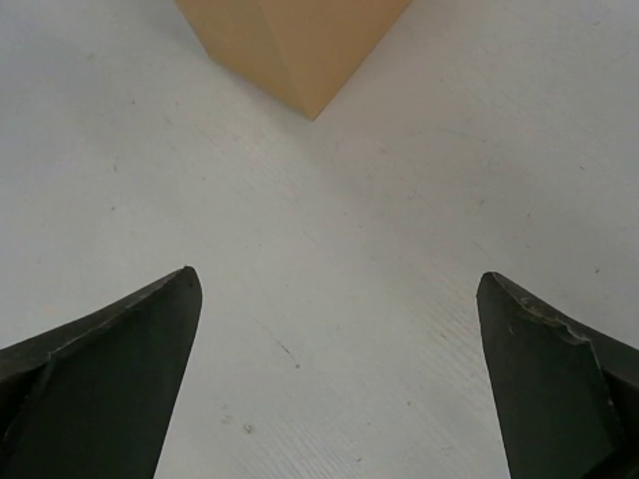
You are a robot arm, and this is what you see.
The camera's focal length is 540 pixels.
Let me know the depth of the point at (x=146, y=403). 11.7 centimetres
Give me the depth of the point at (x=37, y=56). 46.9 centimetres
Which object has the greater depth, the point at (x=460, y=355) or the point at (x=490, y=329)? the point at (x=460, y=355)
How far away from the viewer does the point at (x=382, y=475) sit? 31.0 centimetres
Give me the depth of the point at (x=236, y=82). 41.4 centimetres
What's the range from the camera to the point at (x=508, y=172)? 34.5 centimetres
